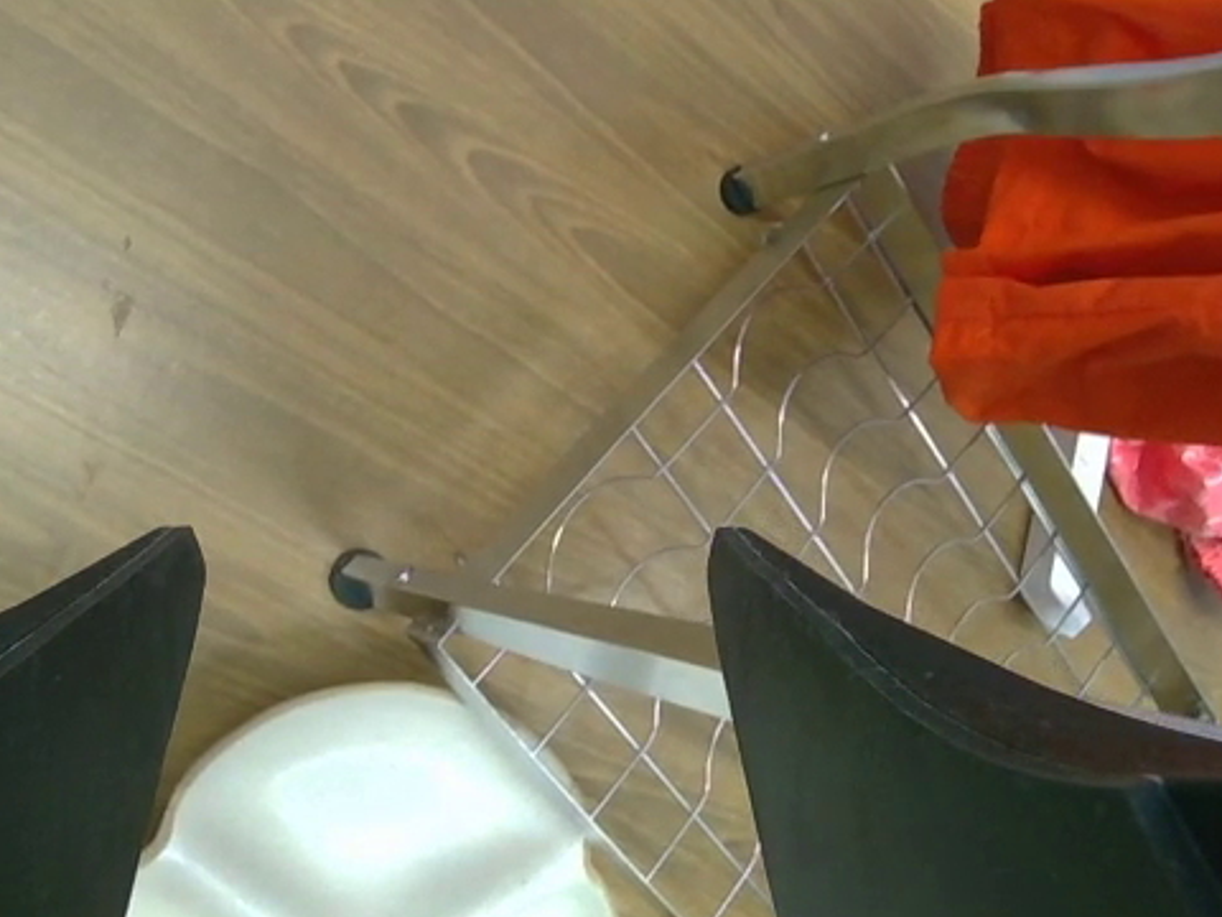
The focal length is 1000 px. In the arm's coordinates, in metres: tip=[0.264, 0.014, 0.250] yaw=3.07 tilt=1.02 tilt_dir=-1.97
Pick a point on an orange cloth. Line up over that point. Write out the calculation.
Orange cloth: pixel (1123, 276)
Where the gripper would land: (173, 518)
Offset right in the picture ≈ 0.295 m
Offset up in the picture ≈ 0.085 m
Picture right, in the arm's axes = (cos(yaw), sin(yaw)) = (cos(3.07), sin(3.07)) = (-0.997, 0.072)
Picture up, in the arm's axes = (-sin(yaw), cos(yaw)) = (-0.072, -0.997)
Move = offset right × picture right + offset up × picture up = 0.295 × (-0.997, 0.072) + 0.085 × (-0.072, -0.997) = (-0.300, -0.064) m
Goal = tip + move = (0.264, 0.014) + (-0.300, -0.064) = (-0.036, -0.050) m
Length of the move = √((-0.300)² + (-0.064)²) = 0.307 m
Lined up before the move (within 0.02 m)? 0.307 ≥ 0.02, so no
